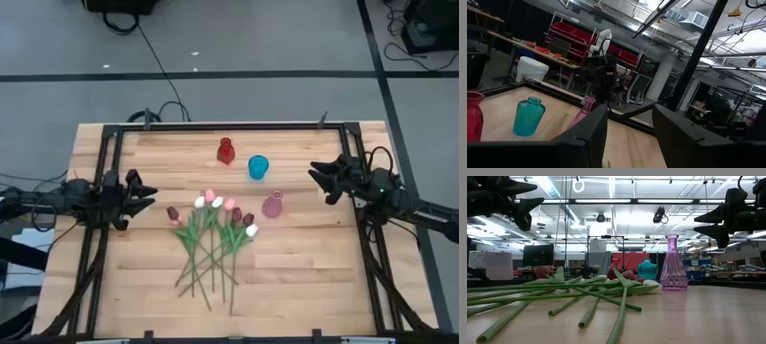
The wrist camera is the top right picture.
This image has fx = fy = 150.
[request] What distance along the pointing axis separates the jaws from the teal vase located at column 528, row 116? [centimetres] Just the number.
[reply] 24.4
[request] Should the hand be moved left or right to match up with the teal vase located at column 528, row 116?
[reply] left
